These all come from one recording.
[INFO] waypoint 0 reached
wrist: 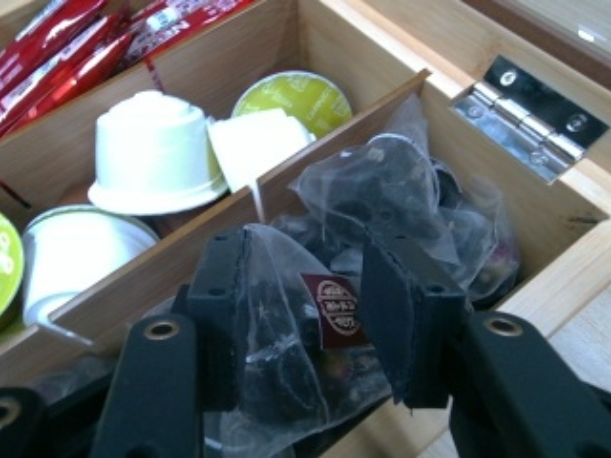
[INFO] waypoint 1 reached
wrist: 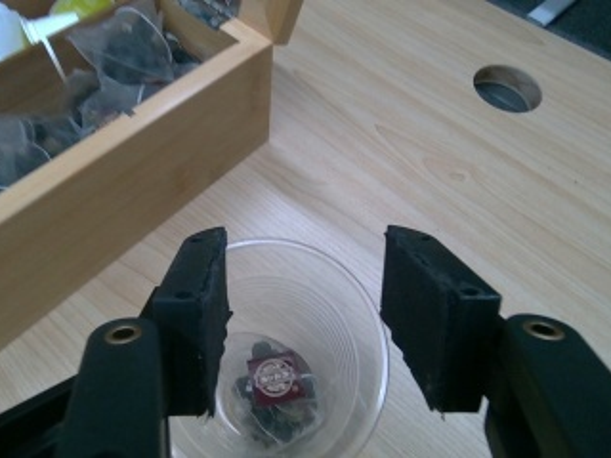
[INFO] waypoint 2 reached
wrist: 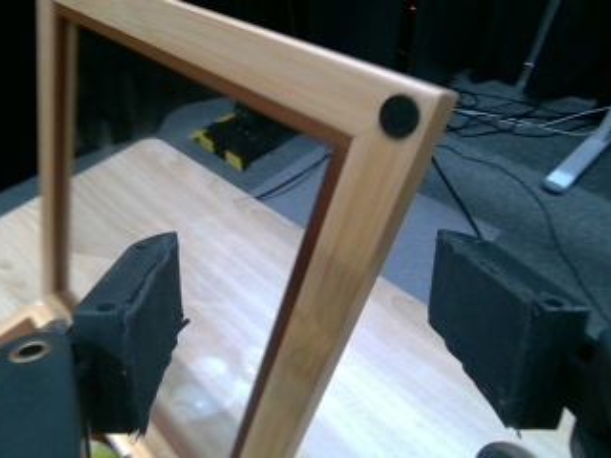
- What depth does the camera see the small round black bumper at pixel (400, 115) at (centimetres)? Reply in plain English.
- Looks like 10.8 centimeters.
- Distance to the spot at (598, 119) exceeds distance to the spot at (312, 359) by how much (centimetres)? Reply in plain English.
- Around 157.9 centimeters, I think.
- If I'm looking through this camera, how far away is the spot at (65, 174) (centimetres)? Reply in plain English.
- Around 24.5 centimeters.
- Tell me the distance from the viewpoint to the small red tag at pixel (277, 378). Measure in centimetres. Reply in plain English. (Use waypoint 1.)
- That's 19.2 centimeters.
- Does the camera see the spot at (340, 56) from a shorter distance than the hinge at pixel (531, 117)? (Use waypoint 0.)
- No
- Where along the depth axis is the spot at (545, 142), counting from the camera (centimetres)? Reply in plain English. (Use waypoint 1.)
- 29.6 centimeters, roughly.
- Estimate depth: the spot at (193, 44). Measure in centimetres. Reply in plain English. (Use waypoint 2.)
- I'd say 14.6 centimeters.
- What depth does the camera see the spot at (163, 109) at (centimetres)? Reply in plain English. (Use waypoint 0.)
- About 13.6 centimeters.
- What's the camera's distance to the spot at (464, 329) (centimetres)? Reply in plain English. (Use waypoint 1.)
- 7.4 centimeters, roughly.
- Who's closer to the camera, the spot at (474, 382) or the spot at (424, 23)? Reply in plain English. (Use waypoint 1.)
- The spot at (474, 382), by the look of it.
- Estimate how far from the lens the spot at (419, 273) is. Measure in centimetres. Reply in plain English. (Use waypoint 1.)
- Somewhere near 8.5 centimeters.
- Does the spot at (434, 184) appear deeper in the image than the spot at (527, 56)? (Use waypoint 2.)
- No
